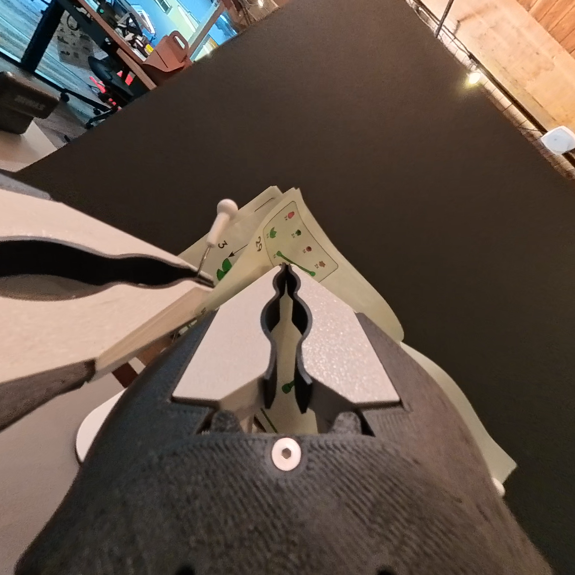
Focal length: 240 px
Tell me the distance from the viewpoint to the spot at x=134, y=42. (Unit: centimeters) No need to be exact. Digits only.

180

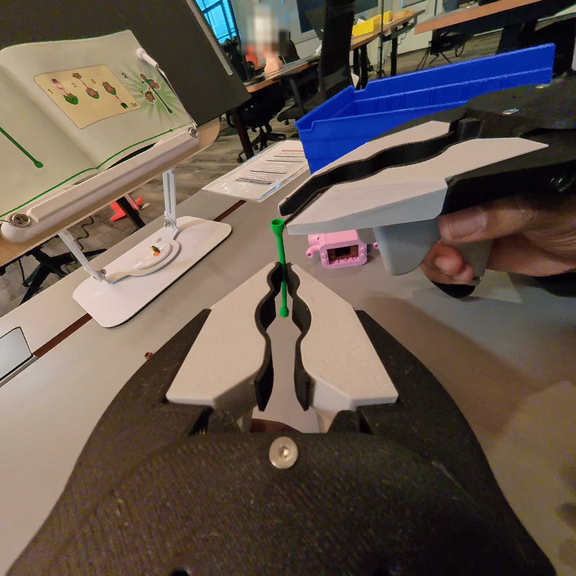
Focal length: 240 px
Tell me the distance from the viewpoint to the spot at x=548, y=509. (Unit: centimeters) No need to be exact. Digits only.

12

